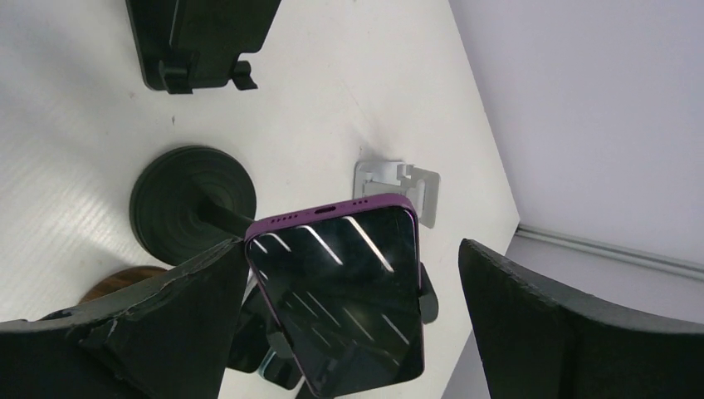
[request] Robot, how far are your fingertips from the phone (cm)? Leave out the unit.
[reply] 1.8
